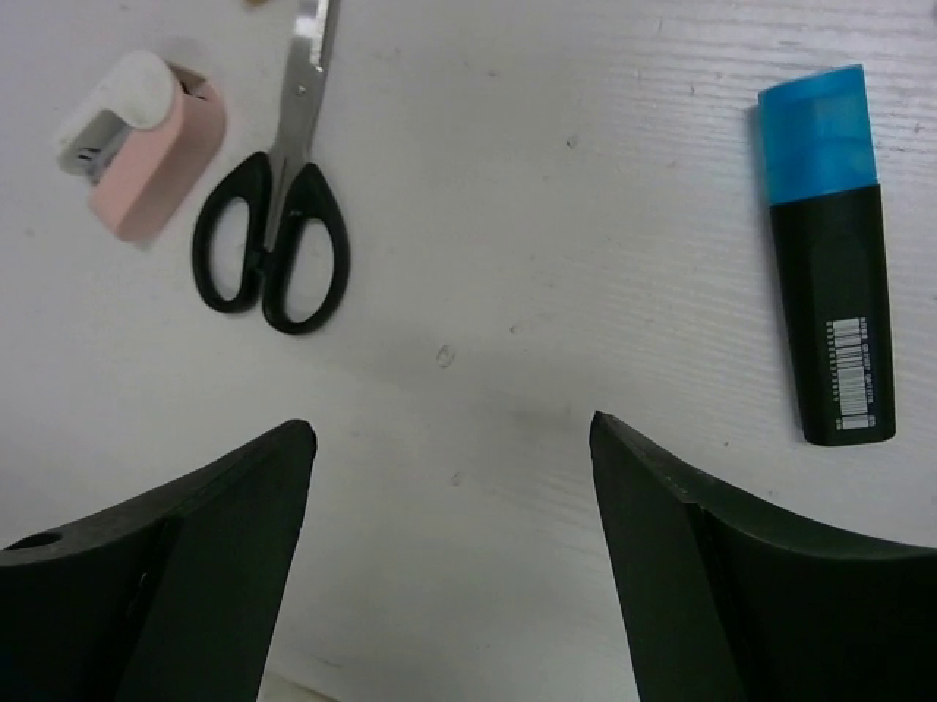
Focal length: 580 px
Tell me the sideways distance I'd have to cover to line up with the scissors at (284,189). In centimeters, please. Roughly 6cm left for the scissors at (284,189).
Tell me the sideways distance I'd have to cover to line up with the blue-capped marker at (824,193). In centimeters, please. Roughly 10cm right for the blue-capped marker at (824,193).
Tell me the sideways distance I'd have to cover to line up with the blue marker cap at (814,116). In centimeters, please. Roughly 10cm right for the blue marker cap at (814,116).
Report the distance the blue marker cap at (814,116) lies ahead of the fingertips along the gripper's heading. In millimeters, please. That'd be 67mm.
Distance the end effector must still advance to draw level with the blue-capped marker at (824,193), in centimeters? It's 5cm.
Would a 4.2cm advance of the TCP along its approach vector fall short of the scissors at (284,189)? yes
